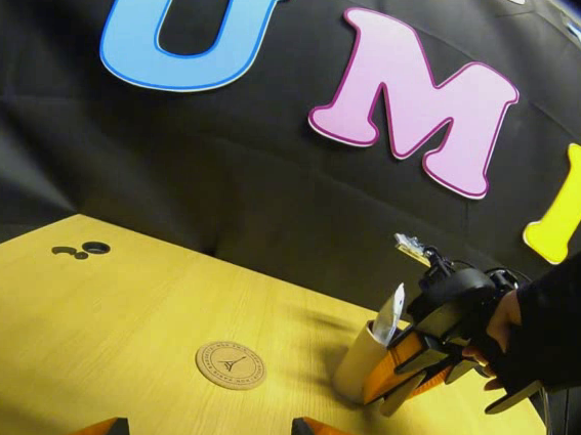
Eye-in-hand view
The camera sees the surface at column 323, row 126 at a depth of 53.5 cm.
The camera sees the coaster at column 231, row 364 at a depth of 35.2 cm.
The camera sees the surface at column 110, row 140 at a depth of 54.0 cm.
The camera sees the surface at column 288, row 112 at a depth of 53.1 cm.
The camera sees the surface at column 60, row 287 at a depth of 36.5 cm.
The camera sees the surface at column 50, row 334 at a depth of 27.5 cm.
